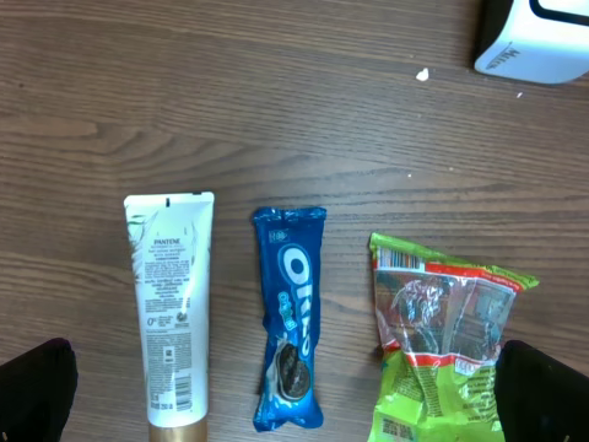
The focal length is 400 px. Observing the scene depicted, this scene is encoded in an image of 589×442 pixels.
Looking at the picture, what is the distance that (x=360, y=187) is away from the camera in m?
0.359

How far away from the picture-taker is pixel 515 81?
1.191 ft

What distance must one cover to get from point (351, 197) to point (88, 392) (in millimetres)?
295

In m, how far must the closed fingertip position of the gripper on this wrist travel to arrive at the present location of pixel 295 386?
0.249

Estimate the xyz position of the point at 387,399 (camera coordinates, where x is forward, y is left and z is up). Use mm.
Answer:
(312, -72, -140)

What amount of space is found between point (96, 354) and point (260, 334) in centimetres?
14.9

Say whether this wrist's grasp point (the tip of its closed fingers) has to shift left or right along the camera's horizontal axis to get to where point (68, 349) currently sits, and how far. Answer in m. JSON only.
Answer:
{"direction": "left", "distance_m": 0.049}

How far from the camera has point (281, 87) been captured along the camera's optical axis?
0.351 metres

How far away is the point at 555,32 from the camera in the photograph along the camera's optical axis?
301 mm

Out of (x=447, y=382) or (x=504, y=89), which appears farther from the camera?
(x=504, y=89)

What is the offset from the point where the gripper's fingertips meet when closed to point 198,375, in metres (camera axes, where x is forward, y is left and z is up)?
(0.228, 0.075, -0.092)

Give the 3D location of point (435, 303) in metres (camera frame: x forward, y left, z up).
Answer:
(0.329, -0.114, -0.068)

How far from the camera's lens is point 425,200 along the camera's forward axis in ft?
1.190

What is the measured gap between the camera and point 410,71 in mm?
357

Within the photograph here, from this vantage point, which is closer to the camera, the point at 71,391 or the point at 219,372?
the point at 71,391

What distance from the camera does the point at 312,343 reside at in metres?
0.327

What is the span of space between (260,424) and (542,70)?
1.250ft

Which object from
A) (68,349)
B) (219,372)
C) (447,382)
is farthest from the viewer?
(219,372)

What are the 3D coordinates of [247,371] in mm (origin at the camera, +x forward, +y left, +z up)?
(359, 43, -136)

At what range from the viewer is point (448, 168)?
1.190ft

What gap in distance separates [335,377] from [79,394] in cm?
23.3

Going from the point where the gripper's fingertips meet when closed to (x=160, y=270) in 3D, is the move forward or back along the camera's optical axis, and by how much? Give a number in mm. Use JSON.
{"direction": "forward", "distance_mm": 232}

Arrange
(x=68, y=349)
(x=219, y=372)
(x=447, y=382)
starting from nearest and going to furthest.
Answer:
(x=68, y=349), (x=447, y=382), (x=219, y=372)

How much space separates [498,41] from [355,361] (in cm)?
29.1

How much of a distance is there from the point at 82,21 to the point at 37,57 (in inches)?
1.99

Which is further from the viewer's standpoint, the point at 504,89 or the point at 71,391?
the point at 504,89

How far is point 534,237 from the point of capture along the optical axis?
1.214 feet
